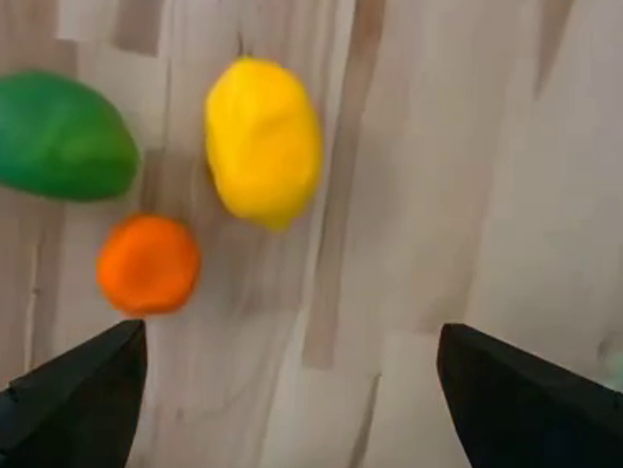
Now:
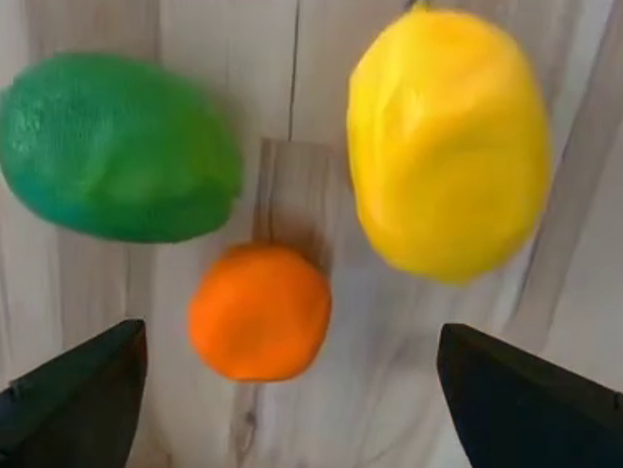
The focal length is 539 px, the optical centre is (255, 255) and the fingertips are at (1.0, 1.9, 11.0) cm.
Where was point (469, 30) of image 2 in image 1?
[274, 70]
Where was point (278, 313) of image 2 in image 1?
[166, 255]
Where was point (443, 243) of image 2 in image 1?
[274, 186]
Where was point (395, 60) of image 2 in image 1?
[235, 83]
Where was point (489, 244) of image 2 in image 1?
[297, 188]
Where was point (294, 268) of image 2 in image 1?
[174, 225]
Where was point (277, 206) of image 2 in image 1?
[157, 194]
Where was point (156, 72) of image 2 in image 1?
[84, 88]
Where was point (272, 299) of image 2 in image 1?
[161, 244]
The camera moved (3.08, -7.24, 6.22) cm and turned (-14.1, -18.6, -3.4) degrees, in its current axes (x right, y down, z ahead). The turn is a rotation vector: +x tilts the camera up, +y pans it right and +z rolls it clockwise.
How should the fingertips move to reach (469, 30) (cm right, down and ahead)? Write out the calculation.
Match in image 1: (274, 70)
Lens distortion: small
Corrected for the turn = (274, 70) rotated by (14.1, 18.6, 3.4) degrees = (493, -111)
Shift in y = -111 - 30 = -141 px
Pixels from centre = -111 - 255 = -366 px
Depth = (focal length * move down - pixels from centre * move ahead) / shift = (539 * (-7.24) - (-366) * 6.22) / (-141) = (-3902.36 - (-2276.52)) / (-141) = -1625.84 / (-141) = 11.5 cm
Right of the camera = (x - centre x) * depth / focal length = (469 - 255) * 11.5 / 539 = 4.6 cm
Down from the camera = (y - centre y) * depth / focal length = (30 - 255) * 11.5 / 539 = -4.8 cm
From the fingertips = (right, down, depth) - fingertips = (4.6, -4.8, 11.5) - (1.0, 1.9, 11.0) = (3.6, -6.7, 0.5) cm
Is that point where the fingertips would close? no
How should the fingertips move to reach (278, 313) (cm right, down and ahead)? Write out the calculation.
Match in image 1: (166, 255)
Lens distortion: small
Corrected for the turn = (166, 255) rotated by (14.1, 18.6, 3.4) degrees = (348, 118)
Shift in y = 118 - 313 = -195 px
Pixels from centre = 118 - 255 = -137 px
Depth = (focal length * move down - pixels from centre * move ahead) / shift = (539 * (-7.24) - (-137) * 6.22) / (-195) = (-3902.36 - (-852.14)) / (-195) = -3050.22 / (-195) = 15.6 cm
Right of the camera = (x - centre x) * depth / focal length = (278 - 255) * 15.6 / 539 = 0.7 cm
Down from the camera = (y - centre y) * depth / focal length = (313 - 255) * 15.6 / 539 = 1.7 cm
From the fingertips = (right, down, depth) - fingertips = (0.7, 1.7, 15.6) - (1.0, 1.9, 11.0) = (-0.3, -0.2, 4.6) cm
Is that point where the fingertips would close? no
